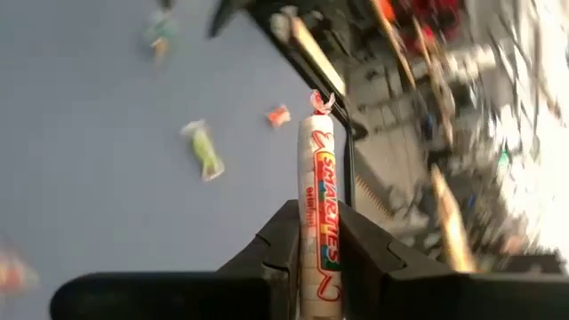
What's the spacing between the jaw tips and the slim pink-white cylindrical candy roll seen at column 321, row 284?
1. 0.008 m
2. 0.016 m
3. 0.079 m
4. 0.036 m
4. 0.036 m

